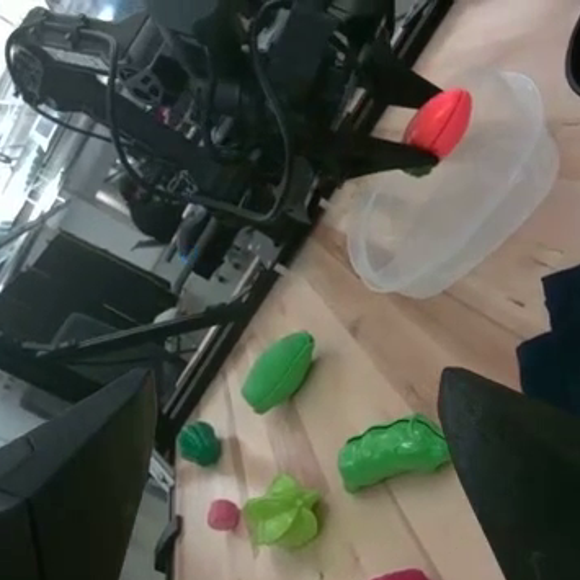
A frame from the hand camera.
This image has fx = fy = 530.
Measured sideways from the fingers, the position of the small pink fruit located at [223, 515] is 3.6 cm to the left.
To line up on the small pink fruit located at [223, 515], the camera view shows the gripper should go down.
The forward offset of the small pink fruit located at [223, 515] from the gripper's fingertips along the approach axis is 29.1 cm.
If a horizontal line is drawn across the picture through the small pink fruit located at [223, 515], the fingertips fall above it.
